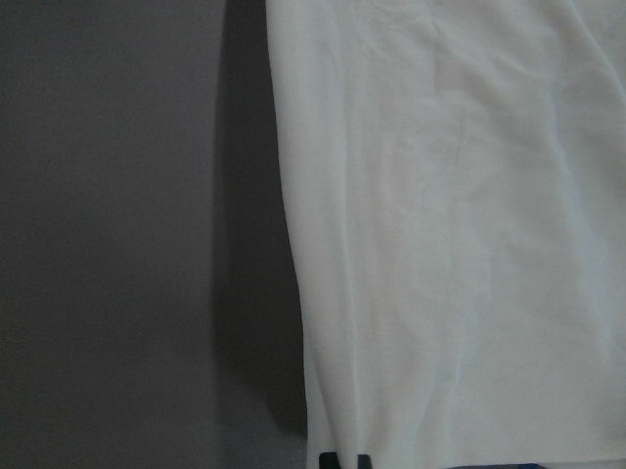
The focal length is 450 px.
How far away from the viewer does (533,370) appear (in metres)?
0.215

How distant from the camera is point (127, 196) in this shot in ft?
0.567

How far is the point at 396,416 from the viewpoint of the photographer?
0.597 feet

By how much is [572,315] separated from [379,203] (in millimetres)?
113

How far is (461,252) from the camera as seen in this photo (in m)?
0.207

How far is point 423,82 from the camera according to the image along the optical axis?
0.675 ft

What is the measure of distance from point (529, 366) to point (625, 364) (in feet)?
0.180

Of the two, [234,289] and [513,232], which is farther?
[513,232]

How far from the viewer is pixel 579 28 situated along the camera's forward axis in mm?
221

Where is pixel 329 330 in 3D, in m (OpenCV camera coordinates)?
(0.005, 0.033, 0.158)

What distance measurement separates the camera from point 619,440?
0.223 metres

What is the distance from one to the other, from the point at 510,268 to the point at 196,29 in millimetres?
173

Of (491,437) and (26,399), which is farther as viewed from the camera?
(491,437)

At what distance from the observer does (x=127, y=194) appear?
0.567 ft

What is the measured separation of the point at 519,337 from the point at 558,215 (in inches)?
2.43

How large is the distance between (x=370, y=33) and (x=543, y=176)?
0.106 m

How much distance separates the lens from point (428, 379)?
0.632 feet

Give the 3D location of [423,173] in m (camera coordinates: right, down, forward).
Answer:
(0.049, -0.029, 0.204)

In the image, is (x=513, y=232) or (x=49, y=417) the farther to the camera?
(x=513, y=232)

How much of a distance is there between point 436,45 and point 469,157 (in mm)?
53

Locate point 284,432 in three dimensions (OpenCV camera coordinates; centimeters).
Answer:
(-1.2, 8.0, 18.6)
